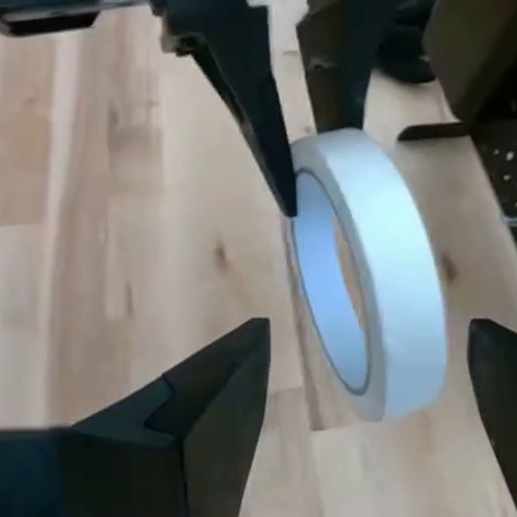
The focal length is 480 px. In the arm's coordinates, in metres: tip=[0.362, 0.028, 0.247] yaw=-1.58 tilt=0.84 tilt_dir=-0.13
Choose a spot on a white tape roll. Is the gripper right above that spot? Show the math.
White tape roll: pixel (387, 359)
Going straight down, the gripper lands at: (290, 443)
Offset right in the picture ≈ 0.009 m
Offset up in the picture ≈ -0.001 m
Picture right, in the arm's axes = (cos(yaw), sin(yaw)) = (cos(-1.58), sin(-1.58)) = (-0.009, -1.000)
Picture up, in the arm's axes = (-sin(yaw), cos(yaw)) = (1.000, -0.009)
Move = offset right × picture right + offset up × picture up = 0.009 × (-0.009, -1.000) + (-0.001) × (1.000, -0.009) = (-0.001, -0.009) m
Target = tip + move = (0.362, 0.028) + (-0.001, -0.009) = (0.361, 0.019) m
Length of the move = √((-0.001)² + (-0.009)²) = 0.009 m
Lined up (within 0.02 m)? 0.009 < 0.02, so yes
